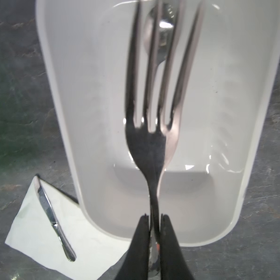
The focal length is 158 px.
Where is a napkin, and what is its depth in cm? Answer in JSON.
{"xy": [33, 233], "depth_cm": 29.7}
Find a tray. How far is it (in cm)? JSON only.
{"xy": [248, 170], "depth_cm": 13.2}
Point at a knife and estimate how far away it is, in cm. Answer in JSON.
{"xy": [52, 218], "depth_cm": 27.4}
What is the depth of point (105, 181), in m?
0.206
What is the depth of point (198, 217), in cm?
19.8
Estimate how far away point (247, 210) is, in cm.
23.5
